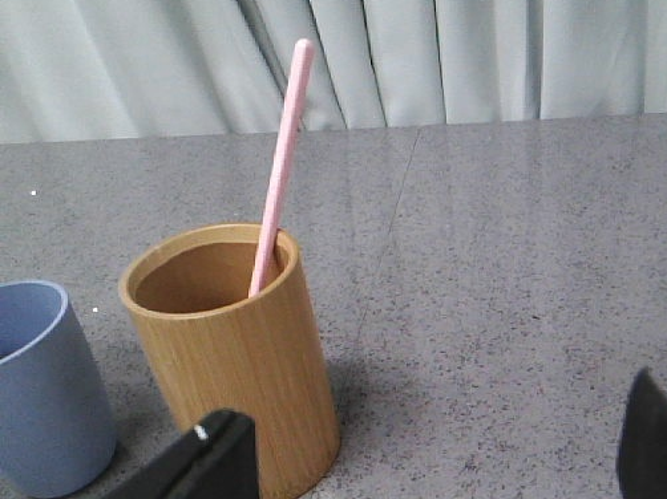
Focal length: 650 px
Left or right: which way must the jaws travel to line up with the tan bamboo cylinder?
left
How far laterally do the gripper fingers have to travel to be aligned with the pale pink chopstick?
60 mm left
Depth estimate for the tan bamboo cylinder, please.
285 mm
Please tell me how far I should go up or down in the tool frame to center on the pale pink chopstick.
58 mm up
